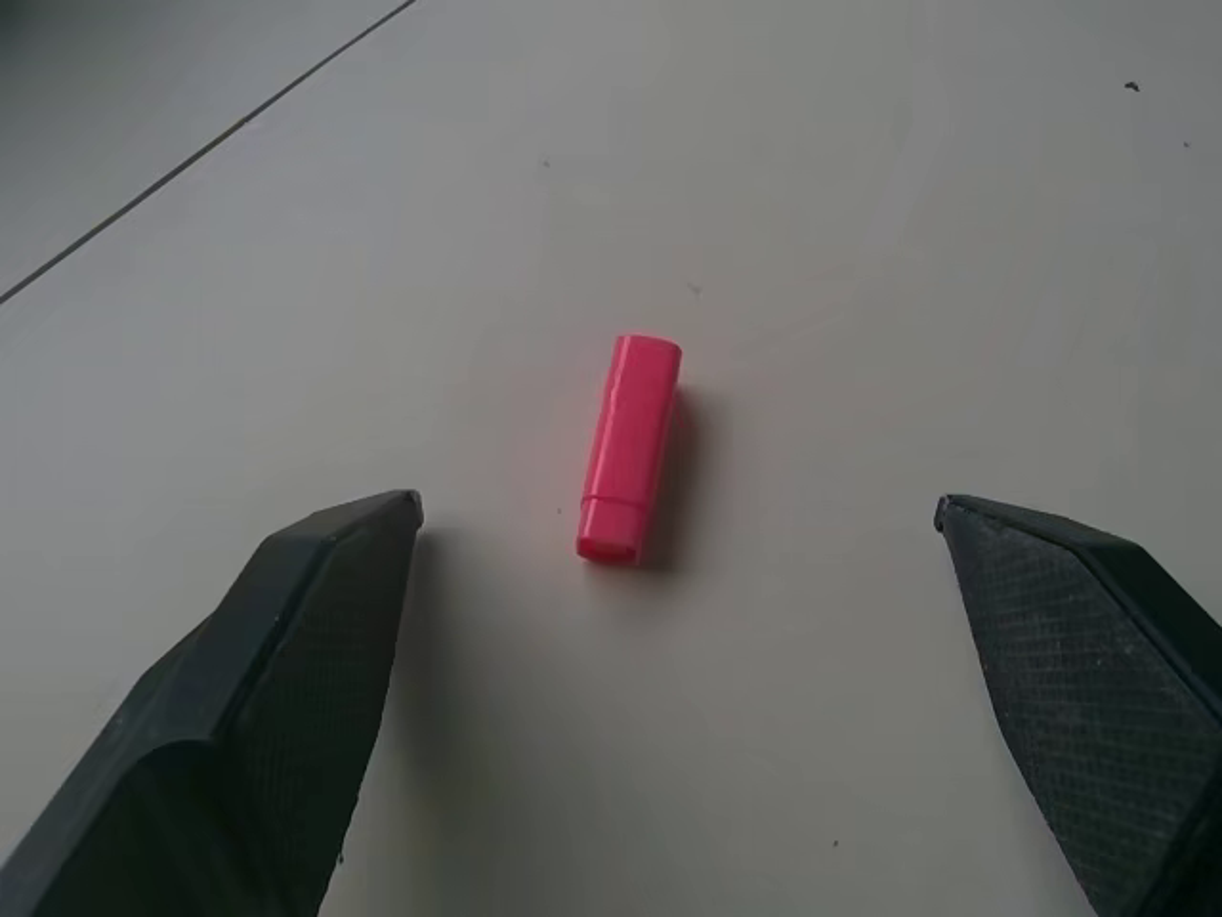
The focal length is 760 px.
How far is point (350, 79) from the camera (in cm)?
14.7
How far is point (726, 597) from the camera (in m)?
0.102
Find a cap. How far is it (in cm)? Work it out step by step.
Position in the image: (627, 447)
Edge pixels: (605, 564), (651, 336)
Apparent span = √((651 - 605)² + (564 - 336)²) = 233 px
True span ≈ 3.2 cm
Depth = focal length × true span / apparent span = 760 × 3.2 / 233 = 10.4 cm
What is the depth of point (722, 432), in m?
0.112
